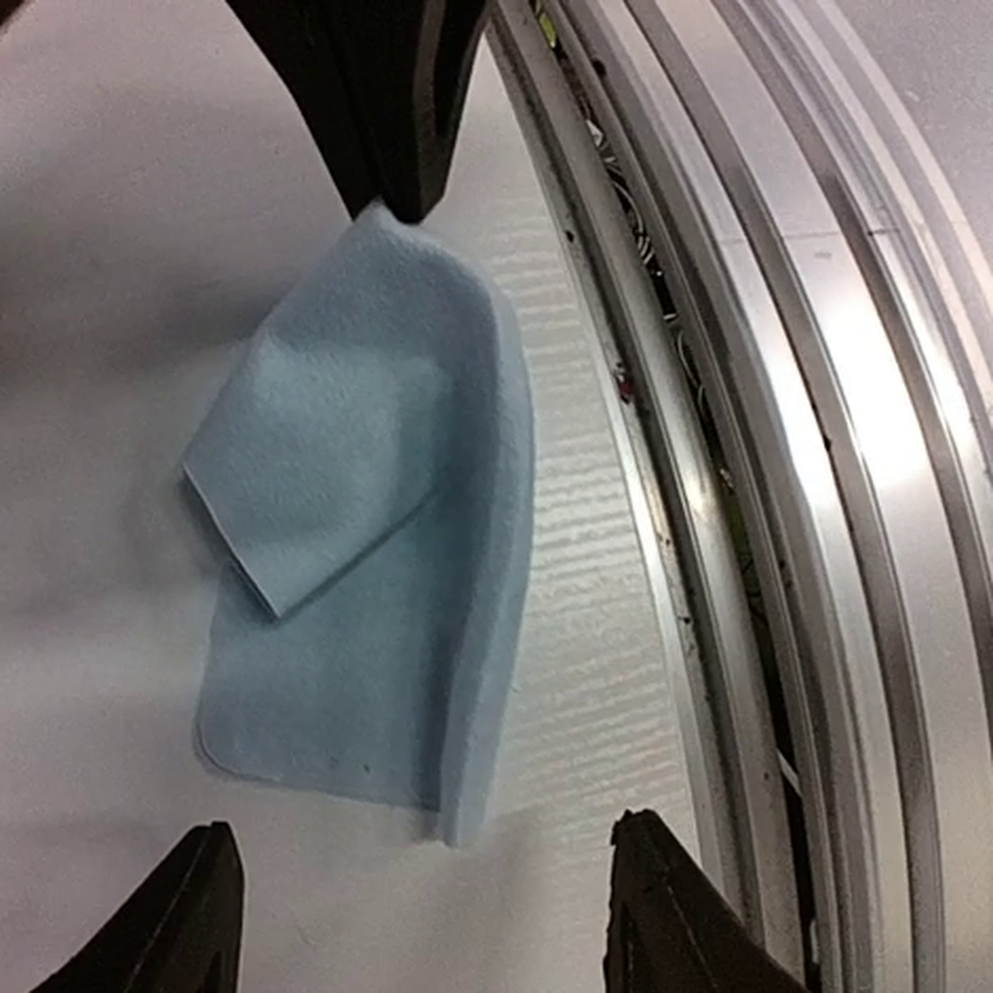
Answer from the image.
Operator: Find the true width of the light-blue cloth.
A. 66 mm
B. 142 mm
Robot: A
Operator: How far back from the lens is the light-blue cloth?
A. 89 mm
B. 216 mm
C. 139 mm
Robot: C
